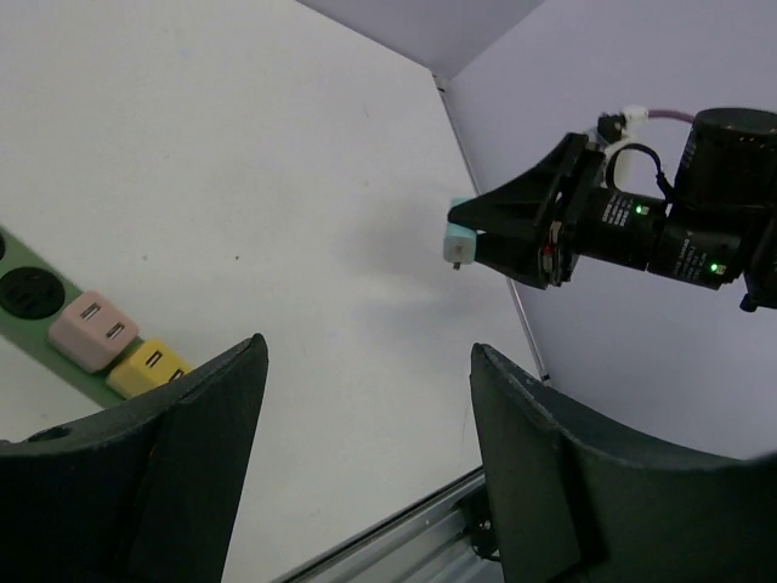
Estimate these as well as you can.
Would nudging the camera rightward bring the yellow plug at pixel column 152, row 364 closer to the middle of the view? no
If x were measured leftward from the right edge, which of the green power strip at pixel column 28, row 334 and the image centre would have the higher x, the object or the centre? the object
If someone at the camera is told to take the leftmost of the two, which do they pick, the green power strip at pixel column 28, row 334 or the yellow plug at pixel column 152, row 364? the green power strip
